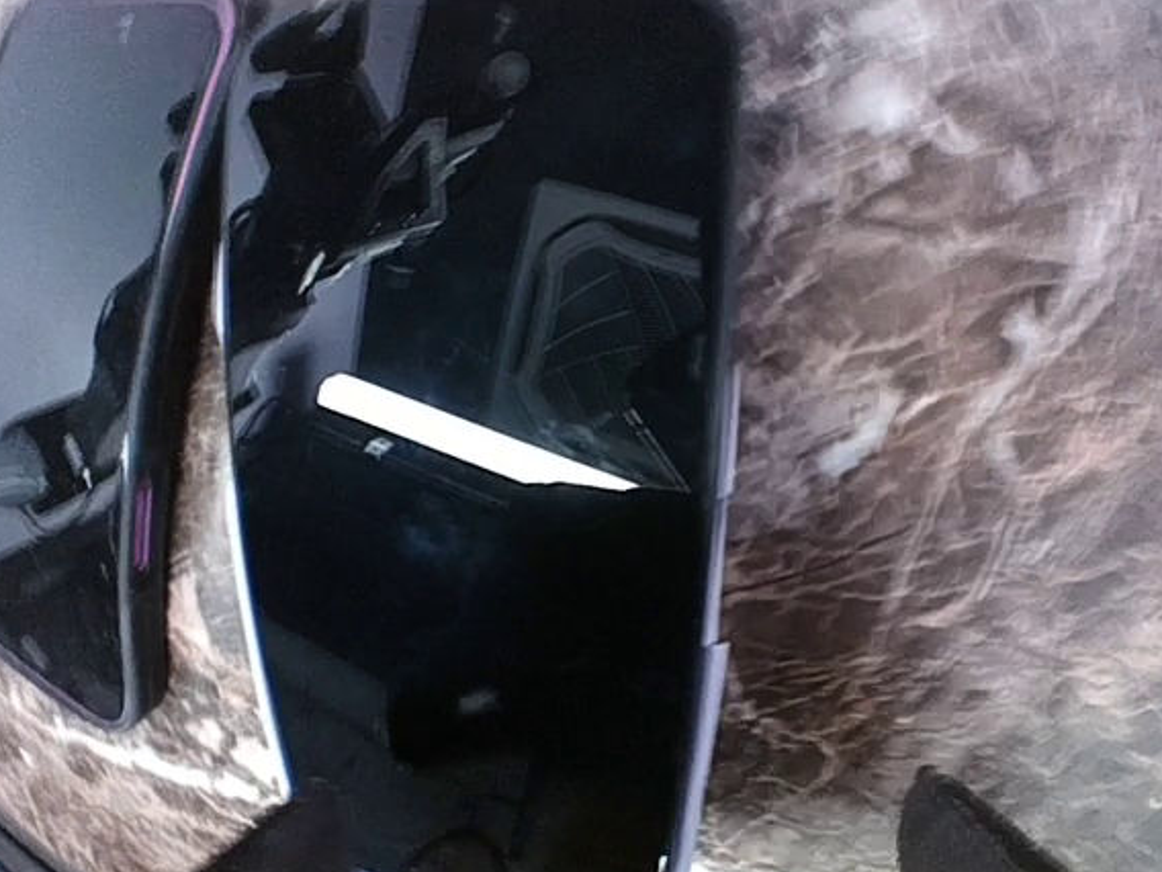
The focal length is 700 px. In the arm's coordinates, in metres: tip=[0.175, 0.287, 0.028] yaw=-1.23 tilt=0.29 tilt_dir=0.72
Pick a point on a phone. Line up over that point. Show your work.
Phone: at (475, 306)
Spot straight below the gripper: (632, 796)
Error right in the picture ≈ -0.021 m
Error up in the picture ≈ 0.073 m
Picture right, in the arm's axes = (cos(yaw), sin(yaw)) = (cos(-1.23), sin(-1.23)) = (0.334, -0.942)
Picture up, in the arm's axes = (-sin(yaw), cos(yaw)) = (0.942, 0.334)
Move = error right * picture right + error up * picture up = -0.021 * (0.334, -0.942) + 0.073 * (0.942, 0.334) = (0.062, 0.044) m
Target = tip + move = (0.175, 0.287) + (0.062, 0.044) = (0.237, 0.331) m
Length of the move = sqrt(0.062^2 + 0.044^2) = 0.076 m
Lined up already (within 0.02 m)? 0.076 >= 0.02, so no
